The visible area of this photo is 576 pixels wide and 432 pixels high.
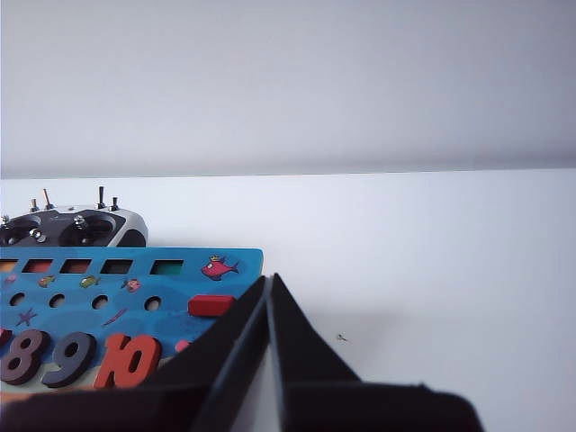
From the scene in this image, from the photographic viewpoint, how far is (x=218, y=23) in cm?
52.0

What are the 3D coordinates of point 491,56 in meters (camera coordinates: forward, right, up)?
(0.489, 0.236, 0.188)

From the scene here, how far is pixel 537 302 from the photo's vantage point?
0.347 meters

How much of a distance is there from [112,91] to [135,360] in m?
0.450

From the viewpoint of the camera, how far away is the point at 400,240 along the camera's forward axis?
43.7cm

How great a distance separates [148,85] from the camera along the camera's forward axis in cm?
58.6

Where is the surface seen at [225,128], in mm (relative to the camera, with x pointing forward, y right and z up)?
(605, -100, 127)

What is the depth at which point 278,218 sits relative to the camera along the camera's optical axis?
0.503 metres

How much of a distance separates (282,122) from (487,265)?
1.086 feet

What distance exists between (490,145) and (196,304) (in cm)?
44.8

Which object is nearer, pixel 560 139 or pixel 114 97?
pixel 560 139

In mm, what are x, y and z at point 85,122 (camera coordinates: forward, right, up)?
(640, -324, 143)

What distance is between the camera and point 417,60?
50.6 centimetres

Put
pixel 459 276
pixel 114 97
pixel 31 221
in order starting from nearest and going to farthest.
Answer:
pixel 459 276, pixel 31 221, pixel 114 97

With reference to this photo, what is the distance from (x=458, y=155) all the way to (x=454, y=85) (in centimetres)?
10.0

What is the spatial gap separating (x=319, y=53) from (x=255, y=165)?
0.631ft

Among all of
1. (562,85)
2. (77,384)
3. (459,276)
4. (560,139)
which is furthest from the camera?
(560,139)

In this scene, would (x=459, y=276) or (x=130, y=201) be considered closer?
(x=459, y=276)

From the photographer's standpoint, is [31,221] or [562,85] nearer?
[31,221]

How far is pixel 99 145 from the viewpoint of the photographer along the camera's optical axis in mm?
659

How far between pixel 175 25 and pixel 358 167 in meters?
0.313

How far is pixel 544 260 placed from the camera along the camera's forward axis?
39.0 cm

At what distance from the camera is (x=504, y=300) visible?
35.3 cm
